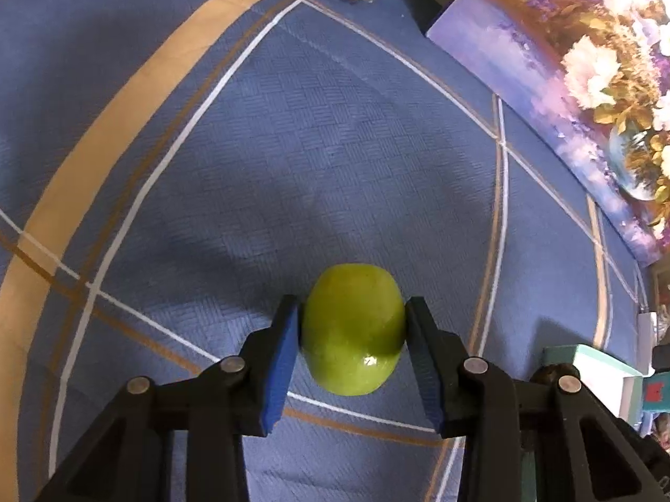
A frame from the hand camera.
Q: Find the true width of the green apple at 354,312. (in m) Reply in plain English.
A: About 0.036 m, judging by the image.
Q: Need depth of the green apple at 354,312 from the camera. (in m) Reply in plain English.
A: Roughly 0.103 m from the viewpoint.
